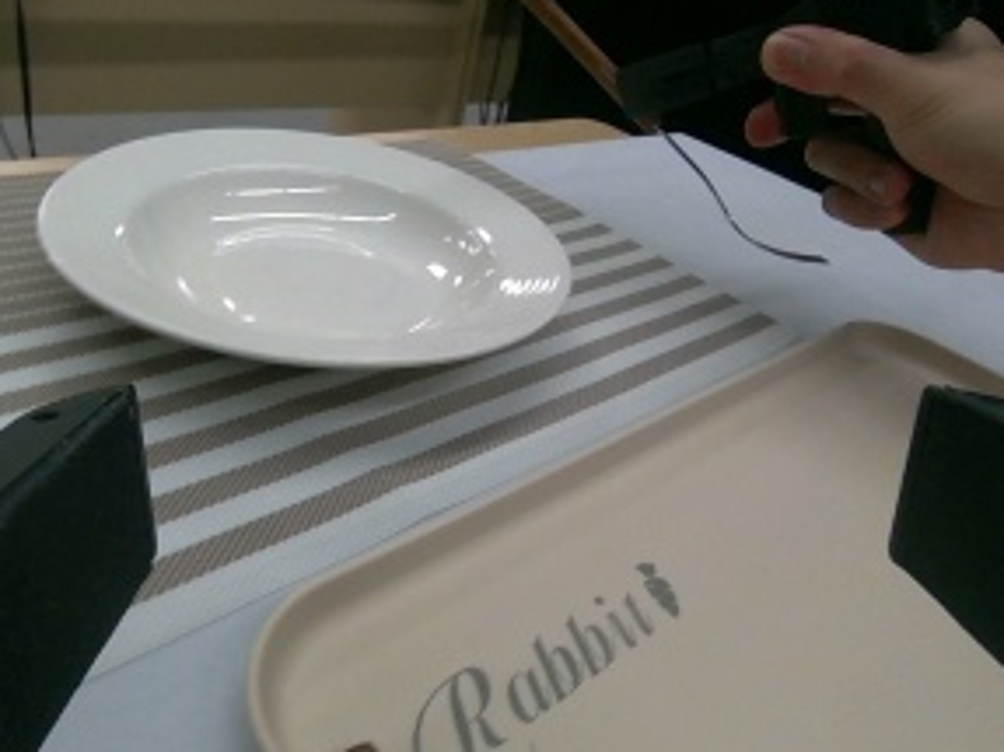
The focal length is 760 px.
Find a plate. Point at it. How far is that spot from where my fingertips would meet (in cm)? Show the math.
Where the fingertips would meet: pixel (508, 412), depth ≈ 11.2 cm
Plate: pixel (302, 250), depth ≈ 35.3 cm
Ahead = object depth − fingertip depth = 35.3 − 11.2 = 24.1 cm
Right of the fingertips ≈ -7.4 cm
Down from the fingertips ≈ -7.1 cm
Distance = √(ahead² + right² + down²) = √(24.1² + (-7.4)² + (-7.1)²) = 26.2 cm
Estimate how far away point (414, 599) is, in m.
0.209
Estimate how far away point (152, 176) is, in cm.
33.5
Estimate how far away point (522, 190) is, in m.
0.498
